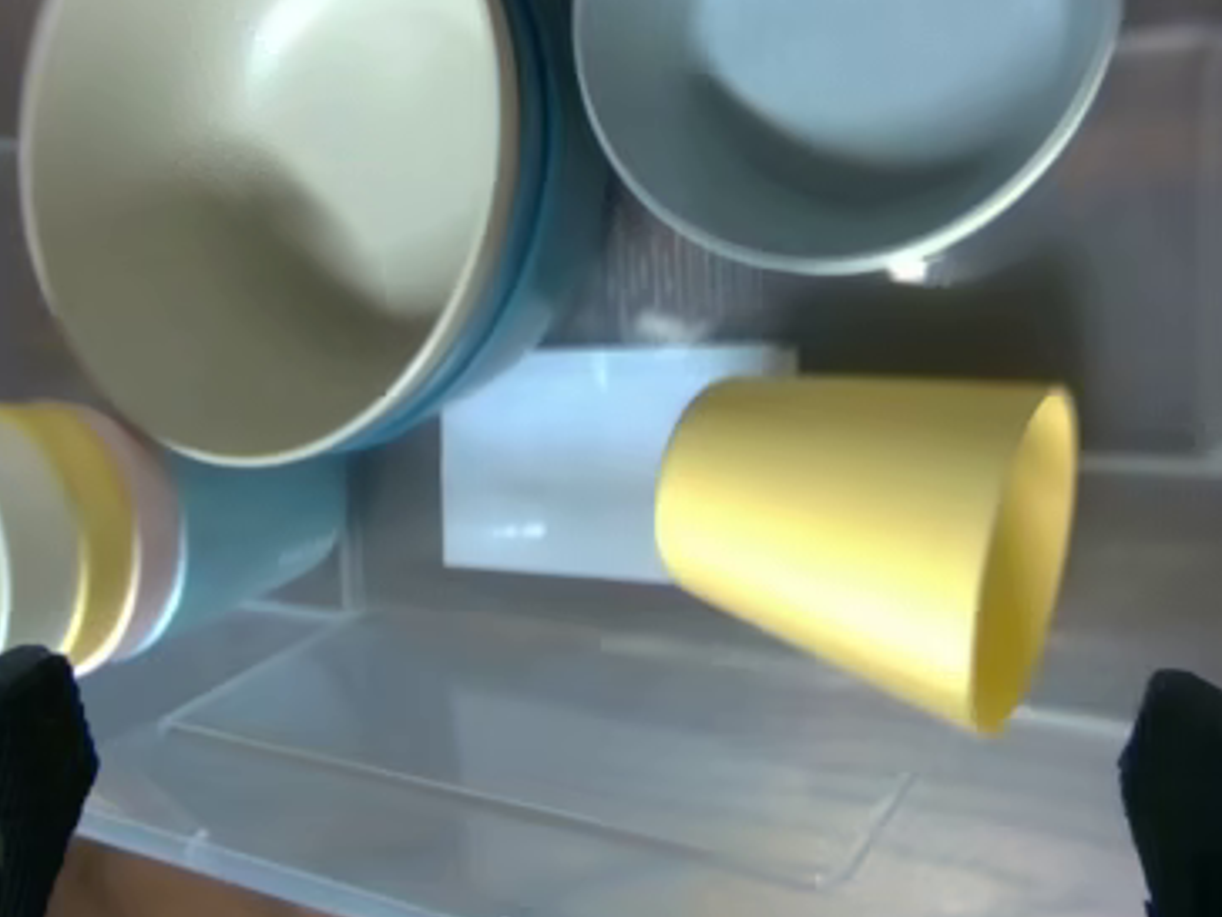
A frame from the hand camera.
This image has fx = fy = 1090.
Before I go further, how long is the yellow cup at pixel [864, 492]? Give it in inches.
About 3.7 in.
Would you mind estimating how wide the yellow cup at pixel [864, 492] is? Give it in inches.
About 2.6 in.
The yellow cup at pixel [864, 492] or the container at pixel [522, 764]: which one is farther away from the camera?
The container.
